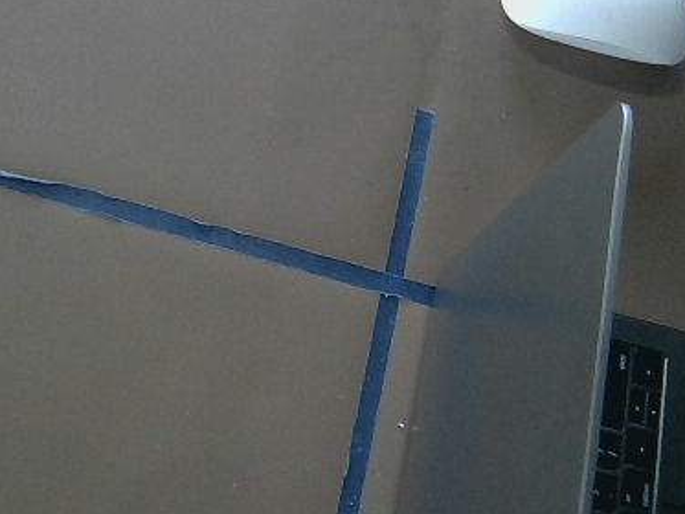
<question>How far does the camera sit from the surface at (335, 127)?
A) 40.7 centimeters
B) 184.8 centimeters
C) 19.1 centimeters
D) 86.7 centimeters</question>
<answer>A)</answer>
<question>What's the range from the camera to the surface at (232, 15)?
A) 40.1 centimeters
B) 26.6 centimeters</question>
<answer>A)</answer>
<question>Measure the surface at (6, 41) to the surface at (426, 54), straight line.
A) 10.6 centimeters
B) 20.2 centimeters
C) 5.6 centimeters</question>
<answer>B)</answer>
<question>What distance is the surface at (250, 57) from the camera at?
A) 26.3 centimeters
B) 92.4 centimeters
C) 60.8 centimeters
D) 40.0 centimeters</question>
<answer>D)</answer>
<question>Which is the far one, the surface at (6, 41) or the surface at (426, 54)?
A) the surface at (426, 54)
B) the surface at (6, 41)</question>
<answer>A)</answer>
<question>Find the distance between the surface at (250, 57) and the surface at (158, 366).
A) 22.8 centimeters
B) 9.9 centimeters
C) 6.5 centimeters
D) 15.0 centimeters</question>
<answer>D)</answer>
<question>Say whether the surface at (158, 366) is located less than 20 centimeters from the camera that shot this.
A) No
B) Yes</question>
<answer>A)</answer>
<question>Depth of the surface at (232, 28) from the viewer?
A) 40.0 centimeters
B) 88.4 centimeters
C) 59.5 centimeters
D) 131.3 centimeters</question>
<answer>A)</answer>
